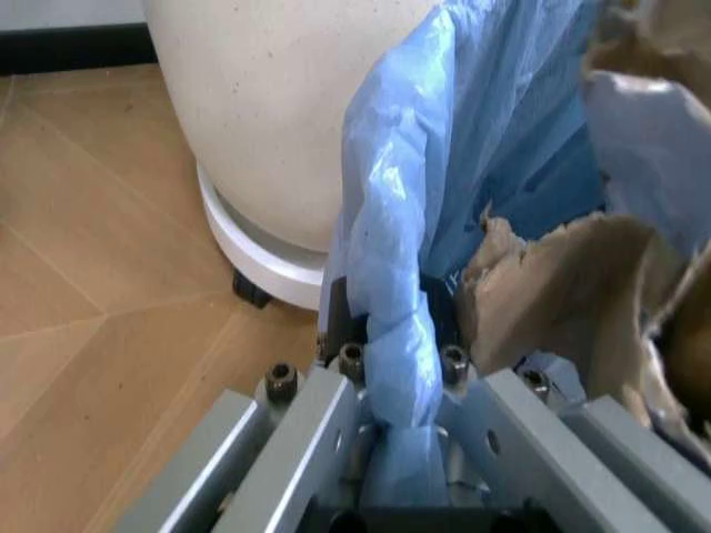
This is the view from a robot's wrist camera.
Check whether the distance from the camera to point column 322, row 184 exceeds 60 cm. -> No
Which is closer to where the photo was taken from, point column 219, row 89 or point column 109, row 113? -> Point column 219, row 89
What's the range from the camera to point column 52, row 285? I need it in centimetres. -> 50.3 cm
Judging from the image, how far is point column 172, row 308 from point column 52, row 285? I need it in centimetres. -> 17.0 cm
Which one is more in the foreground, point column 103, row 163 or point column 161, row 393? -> Point column 161, row 393
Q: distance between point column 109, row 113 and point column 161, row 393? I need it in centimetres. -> 44.1 cm
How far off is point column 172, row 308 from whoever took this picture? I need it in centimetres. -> 50.7 cm
